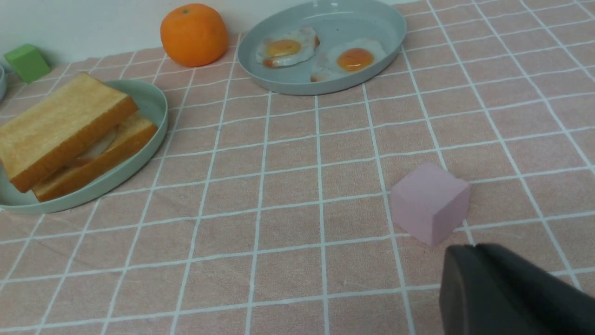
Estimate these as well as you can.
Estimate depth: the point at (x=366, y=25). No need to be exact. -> ~50 centimetres
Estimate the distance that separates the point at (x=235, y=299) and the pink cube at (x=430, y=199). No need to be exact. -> ~14 centimetres
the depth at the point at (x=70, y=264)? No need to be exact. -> ~32 centimetres
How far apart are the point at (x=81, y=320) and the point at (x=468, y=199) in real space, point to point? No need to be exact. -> ~27 centimetres
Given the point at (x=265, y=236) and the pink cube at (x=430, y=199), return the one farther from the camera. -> the point at (x=265, y=236)
